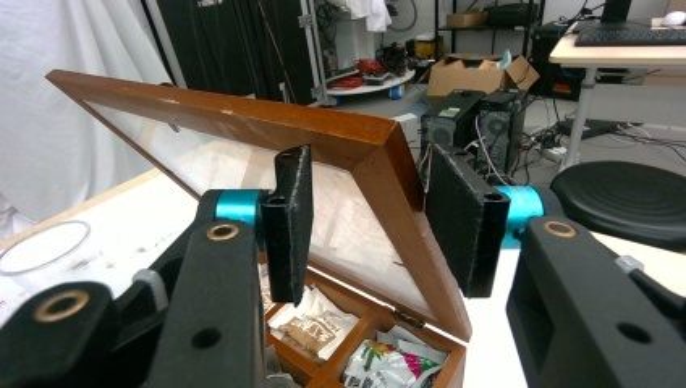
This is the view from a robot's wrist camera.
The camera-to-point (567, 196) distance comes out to 0.8 meters.
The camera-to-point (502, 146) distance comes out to 1.6 meters.
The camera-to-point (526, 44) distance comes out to 2.5 meters.
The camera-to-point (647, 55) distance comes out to 1.0 meters.
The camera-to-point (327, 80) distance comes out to 2.9 meters.
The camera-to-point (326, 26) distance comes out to 2.8 meters.
